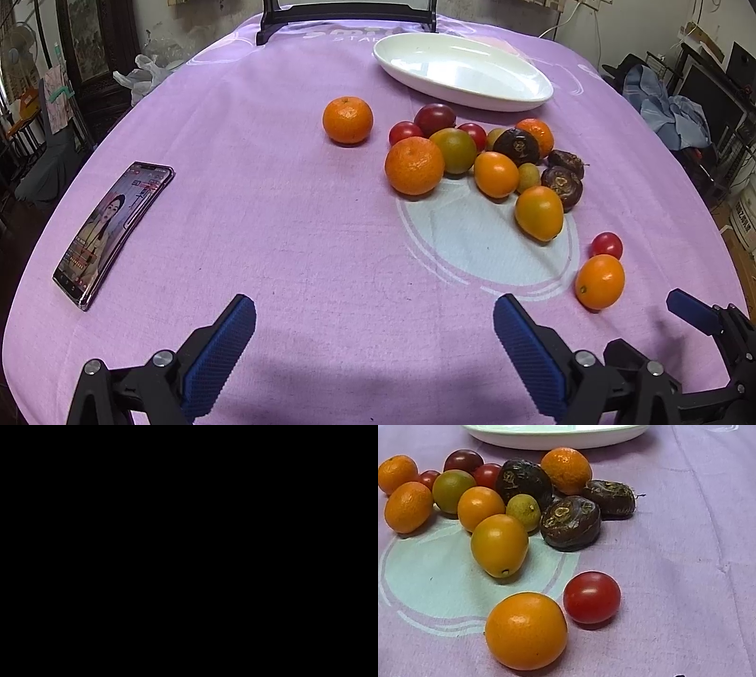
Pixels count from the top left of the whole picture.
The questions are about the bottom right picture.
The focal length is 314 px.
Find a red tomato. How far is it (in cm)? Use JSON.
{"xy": [591, 598], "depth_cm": 15.9}
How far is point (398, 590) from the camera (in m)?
0.20
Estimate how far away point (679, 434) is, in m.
0.33
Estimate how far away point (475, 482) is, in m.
0.25
